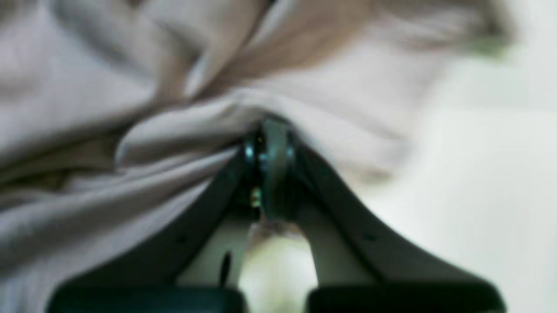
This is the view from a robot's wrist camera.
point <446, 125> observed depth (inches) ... 6.1
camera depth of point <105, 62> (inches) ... 4.4
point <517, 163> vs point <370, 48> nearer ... point <370, 48>
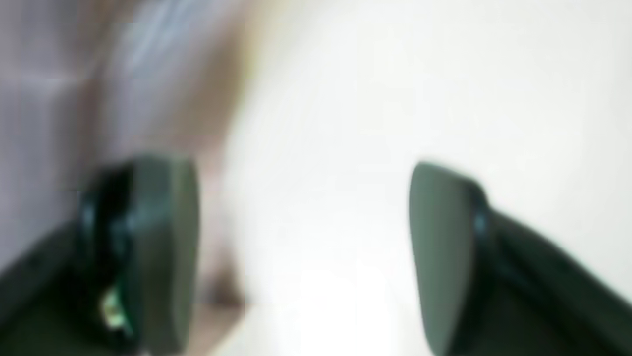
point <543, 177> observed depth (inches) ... 8.1
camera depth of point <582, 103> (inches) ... 8.3
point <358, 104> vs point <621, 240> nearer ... point <358, 104>
